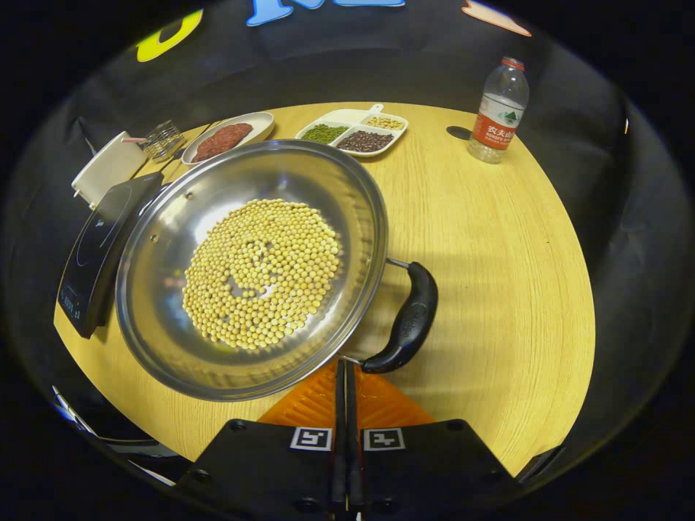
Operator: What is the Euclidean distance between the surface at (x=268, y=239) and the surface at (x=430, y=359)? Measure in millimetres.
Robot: 200
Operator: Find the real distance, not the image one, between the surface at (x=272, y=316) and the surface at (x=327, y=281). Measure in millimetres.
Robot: 60
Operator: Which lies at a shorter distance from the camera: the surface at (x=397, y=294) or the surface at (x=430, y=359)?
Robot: surface at (x=430, y=359)
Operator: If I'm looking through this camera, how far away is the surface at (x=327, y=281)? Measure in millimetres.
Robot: 200
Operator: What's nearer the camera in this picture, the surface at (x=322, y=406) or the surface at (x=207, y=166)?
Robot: surface at (x=322, y=406)
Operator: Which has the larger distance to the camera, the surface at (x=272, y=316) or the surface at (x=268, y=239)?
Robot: surface at (x=268, y=239)
